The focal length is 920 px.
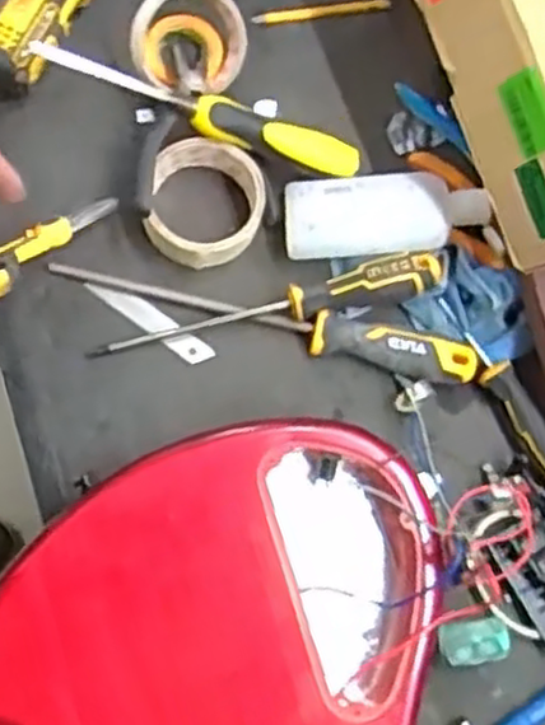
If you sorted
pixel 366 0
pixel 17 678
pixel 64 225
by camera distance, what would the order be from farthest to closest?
pixel 366 0, pixel 64 225, pixel 17 678

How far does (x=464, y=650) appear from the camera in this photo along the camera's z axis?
2.043 ft

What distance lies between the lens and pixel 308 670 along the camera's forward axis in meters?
0.578

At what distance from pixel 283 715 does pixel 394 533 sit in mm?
135

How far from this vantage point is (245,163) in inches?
26.48

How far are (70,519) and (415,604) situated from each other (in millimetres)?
220

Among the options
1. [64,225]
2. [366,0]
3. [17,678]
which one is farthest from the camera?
[366,0]

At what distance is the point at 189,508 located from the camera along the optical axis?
1.888 feet

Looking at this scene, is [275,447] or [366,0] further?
[366,0]

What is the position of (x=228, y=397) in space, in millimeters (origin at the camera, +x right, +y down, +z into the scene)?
(-32, 25, 670)

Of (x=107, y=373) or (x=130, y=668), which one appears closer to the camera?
(x=130, y=668)

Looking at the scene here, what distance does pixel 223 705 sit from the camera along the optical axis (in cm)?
56.7

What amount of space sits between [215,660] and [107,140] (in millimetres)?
383

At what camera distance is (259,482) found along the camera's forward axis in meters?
0.591

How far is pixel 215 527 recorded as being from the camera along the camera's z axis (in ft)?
1.888

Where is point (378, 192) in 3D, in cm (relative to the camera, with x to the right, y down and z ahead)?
(7.7, -12.4, 67.2)

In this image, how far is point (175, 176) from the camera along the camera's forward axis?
692mm

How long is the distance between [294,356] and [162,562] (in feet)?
0.612

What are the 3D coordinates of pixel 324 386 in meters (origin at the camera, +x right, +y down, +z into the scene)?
(0.037, 0.016, 0.677)

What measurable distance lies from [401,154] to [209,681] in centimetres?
41.0

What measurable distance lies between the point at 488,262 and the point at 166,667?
36.0cm

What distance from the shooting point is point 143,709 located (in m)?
0.560
